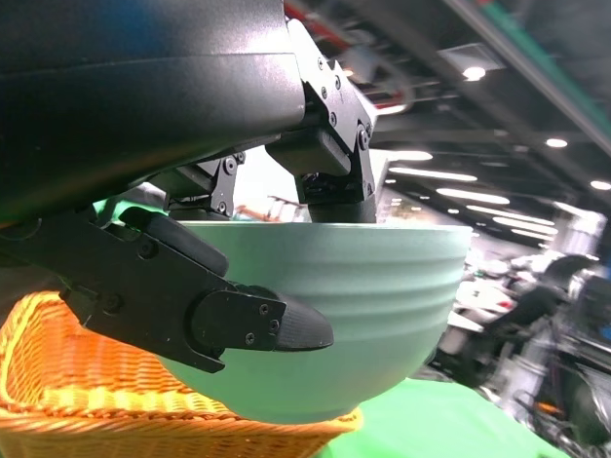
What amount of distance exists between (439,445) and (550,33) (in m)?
3.296

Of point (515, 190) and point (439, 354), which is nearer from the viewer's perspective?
point (439, 354)

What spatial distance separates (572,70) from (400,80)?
1.492m

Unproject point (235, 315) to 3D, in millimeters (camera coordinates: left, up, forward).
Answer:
(20, -25, 110)

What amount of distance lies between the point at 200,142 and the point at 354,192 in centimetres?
10.4

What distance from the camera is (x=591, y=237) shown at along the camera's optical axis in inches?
91.72

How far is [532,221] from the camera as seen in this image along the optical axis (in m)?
4.642

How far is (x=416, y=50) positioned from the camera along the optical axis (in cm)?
334.7

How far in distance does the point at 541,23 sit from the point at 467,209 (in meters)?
2.548

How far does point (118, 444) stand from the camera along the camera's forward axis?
0.839 ft

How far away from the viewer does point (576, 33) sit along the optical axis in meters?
2.694

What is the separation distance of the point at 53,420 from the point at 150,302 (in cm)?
20.9

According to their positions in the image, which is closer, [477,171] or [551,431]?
[551,431]

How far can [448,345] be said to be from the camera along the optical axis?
186.0 cm

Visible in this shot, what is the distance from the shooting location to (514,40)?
9.233 feet

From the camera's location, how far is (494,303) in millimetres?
2553

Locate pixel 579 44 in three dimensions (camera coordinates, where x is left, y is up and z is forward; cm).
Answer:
(-203.8, 137.5, 277.3)

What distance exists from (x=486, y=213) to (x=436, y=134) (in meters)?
1.210

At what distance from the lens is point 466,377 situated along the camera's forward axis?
1.868 meters

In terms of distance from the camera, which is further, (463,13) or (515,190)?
(515,190)

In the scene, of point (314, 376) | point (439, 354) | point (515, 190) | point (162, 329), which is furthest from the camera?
point (515, 190)

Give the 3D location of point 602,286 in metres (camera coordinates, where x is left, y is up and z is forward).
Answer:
(-2.264, -0.434, 2.829)

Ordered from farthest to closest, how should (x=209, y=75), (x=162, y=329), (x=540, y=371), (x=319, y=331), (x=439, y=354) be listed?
(x=540, y=371) > (x=439, y=354) > (x=319, y=331) > (x=162, y=329) > (x=209, y=75)
